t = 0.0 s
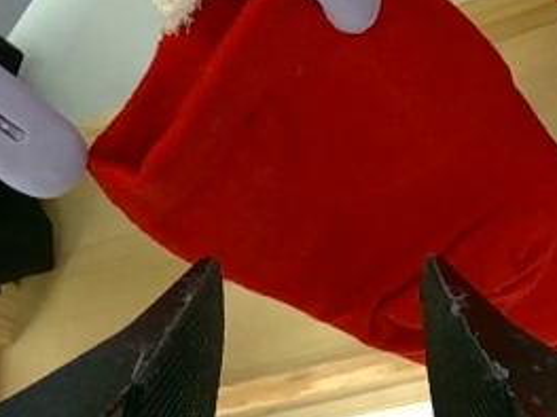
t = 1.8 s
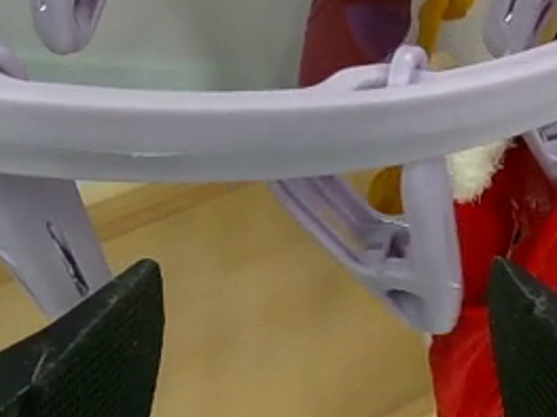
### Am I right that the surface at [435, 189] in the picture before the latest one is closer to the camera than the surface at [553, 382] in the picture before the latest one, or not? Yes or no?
No.

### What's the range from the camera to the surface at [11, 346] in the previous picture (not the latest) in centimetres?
The camera is separated from the surface at [11, 346] in the previous picture (not the latest) by 60.7cm.

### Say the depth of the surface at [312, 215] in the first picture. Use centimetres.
Measured from the camera, the surface at [312, 215] in the first picture is 19.4cm away.

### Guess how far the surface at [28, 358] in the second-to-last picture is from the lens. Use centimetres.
From where the picture was taken, the surface at [28, 358] in the second-to-last picture is about 59.3cm away.

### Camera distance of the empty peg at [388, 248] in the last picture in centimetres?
Seen from the camera, the empty peg at [388, 248] in the last picture lies at a depth of 16.2cm.

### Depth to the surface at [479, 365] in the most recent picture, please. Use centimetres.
The z-distance from the camera to the surface at [479, 365] in the most recent picture is 23.8cm.

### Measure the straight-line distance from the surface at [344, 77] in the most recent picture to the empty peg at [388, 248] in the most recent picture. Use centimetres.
distance from the surface at [344, 77] in the most recent picture to the empty peg at [388, 248] in the most recent picture is roughly 5.0cm

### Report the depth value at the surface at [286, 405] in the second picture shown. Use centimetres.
From where the picture was taken, the surface at [286, 405] in the second picture shown is about 51.9cm away.

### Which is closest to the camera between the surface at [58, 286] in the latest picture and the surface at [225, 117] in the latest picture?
Between the surface at [58, 286] in the latest picture and the surface at [225, 117] in the latest picture, the one more in the foreground is the surface at [225, 117] in the latest picture.

